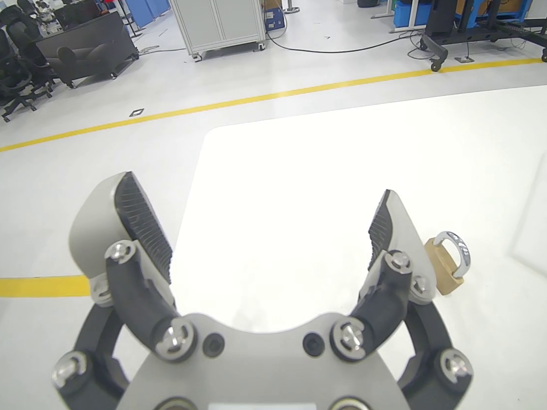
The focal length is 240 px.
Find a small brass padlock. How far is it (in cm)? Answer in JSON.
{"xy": [449, 274], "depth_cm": 20.0}
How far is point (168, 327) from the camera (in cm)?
6.1
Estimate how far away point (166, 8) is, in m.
5.409
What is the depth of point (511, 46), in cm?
185.5
